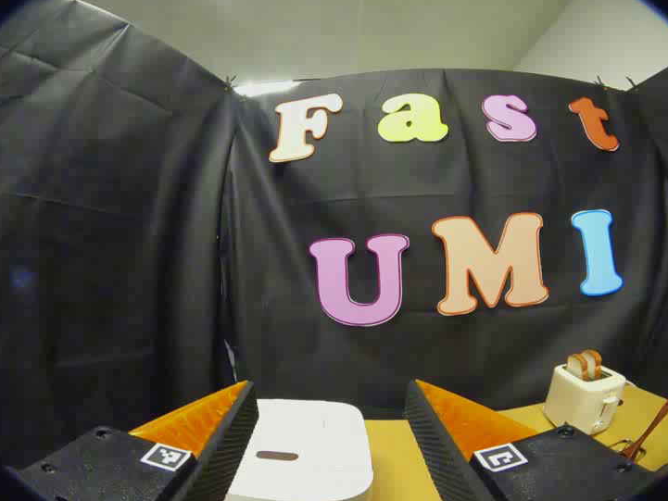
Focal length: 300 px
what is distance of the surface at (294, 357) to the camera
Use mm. 831 mm from the camera.
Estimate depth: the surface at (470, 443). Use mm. Approximately 77 mm.
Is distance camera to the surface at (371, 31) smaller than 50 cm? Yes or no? No
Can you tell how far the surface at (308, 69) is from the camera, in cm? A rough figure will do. 117 cm.
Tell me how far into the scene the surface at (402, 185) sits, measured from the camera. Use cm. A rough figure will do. Approximately 82 cm.
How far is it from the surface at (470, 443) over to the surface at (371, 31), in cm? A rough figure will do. That's roughly 174 cm.
